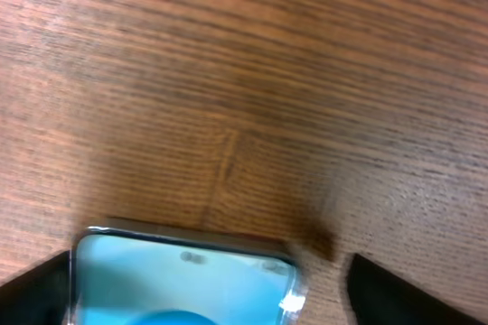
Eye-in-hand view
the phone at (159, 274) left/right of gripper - Left.
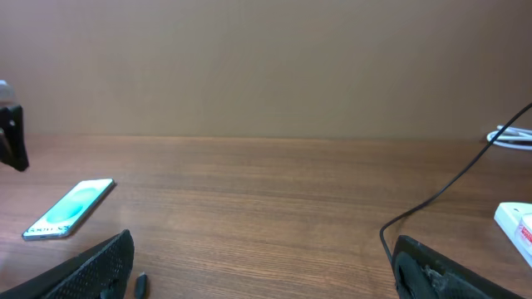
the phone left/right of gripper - Left.
